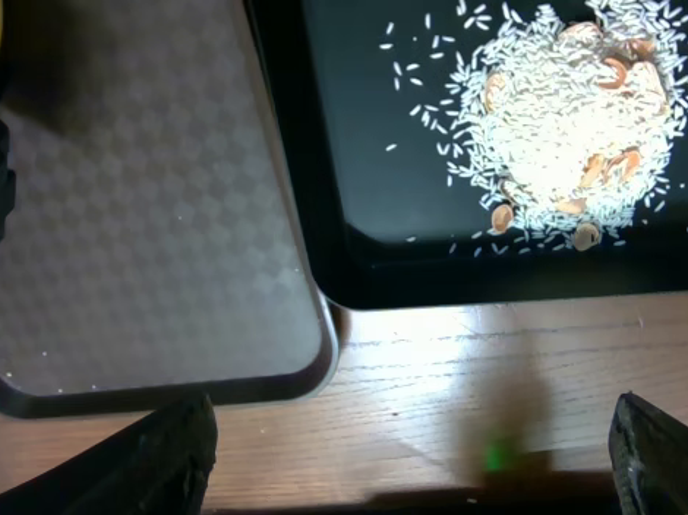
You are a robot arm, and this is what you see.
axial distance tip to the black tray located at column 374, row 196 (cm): 18.5
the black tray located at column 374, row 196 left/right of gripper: left
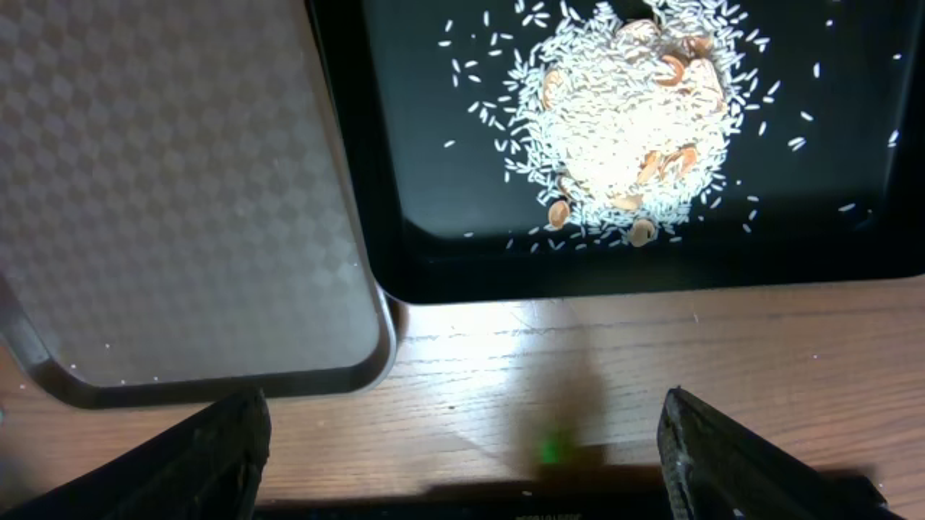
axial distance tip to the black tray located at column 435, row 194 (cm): 18.4
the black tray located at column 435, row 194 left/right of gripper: left
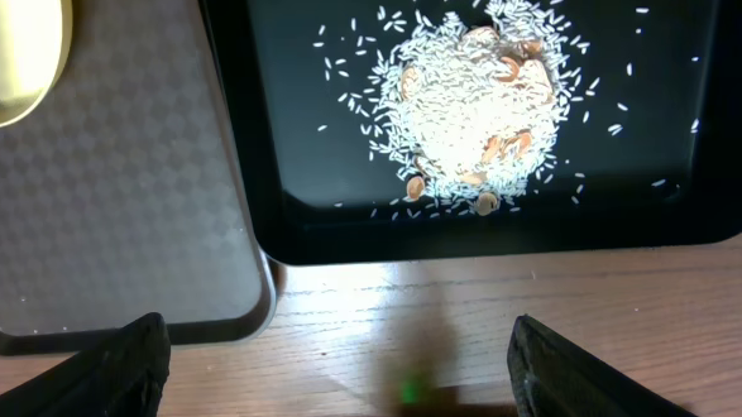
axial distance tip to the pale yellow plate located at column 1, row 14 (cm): 21.7
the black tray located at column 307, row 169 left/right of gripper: left
